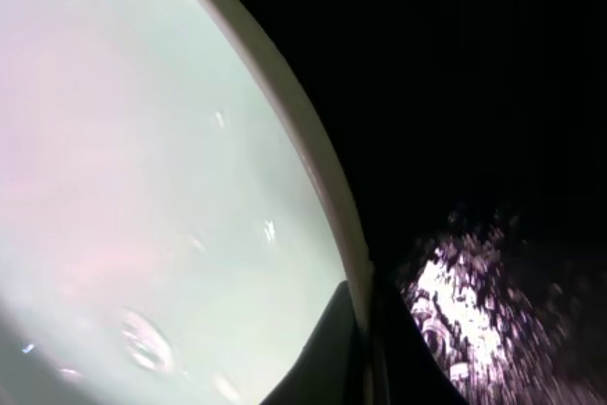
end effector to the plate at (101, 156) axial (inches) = 1.9
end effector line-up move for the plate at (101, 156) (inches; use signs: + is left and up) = 3.1, 0.6
